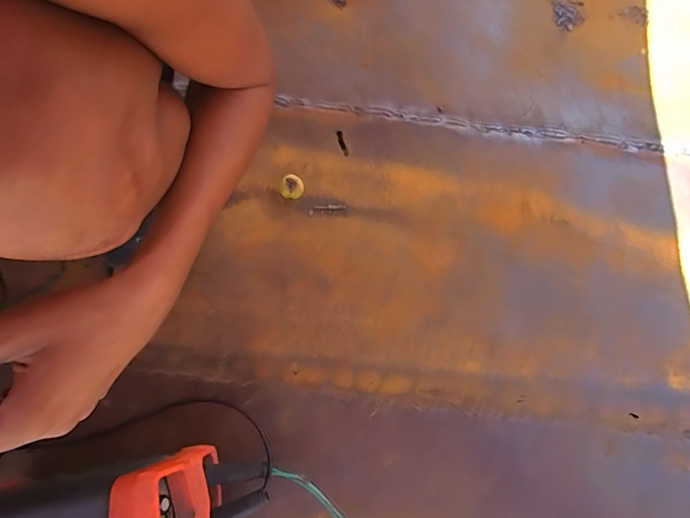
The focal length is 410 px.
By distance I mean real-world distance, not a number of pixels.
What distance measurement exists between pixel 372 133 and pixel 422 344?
0.325 m

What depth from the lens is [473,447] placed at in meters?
0.521

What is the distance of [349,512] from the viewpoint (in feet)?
1.612

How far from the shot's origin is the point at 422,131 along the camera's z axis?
63.4 centimetres

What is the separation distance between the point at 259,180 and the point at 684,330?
2.076ft

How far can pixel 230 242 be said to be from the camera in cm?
58.6

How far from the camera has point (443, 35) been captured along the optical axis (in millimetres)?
694

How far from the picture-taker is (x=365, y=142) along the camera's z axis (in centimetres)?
63.2

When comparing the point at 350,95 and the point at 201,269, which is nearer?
the point at 201,269

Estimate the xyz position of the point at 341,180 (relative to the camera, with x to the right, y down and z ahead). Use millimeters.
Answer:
(-5, -118, 615)

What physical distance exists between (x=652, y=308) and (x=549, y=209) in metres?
0.190

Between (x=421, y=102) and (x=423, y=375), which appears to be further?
(x=421, y=102)

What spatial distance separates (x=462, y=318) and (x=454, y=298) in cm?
2.9

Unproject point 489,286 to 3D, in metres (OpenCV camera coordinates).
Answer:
(0.201, 0.039, 0.573)

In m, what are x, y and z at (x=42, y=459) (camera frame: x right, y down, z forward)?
(-0.365, 0.242, 0.497)

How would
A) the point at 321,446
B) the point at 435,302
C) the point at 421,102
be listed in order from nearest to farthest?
the point at 321,446
the point at 435,302
the point at 421,102

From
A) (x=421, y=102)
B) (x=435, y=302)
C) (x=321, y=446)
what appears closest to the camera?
(x=321, y=446)

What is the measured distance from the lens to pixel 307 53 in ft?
2.217

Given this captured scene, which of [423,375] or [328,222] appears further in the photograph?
[328,222]

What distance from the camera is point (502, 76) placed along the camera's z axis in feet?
2.213

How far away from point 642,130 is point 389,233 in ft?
1.419

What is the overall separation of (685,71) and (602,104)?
0.222 m

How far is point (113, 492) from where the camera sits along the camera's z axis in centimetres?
34.9
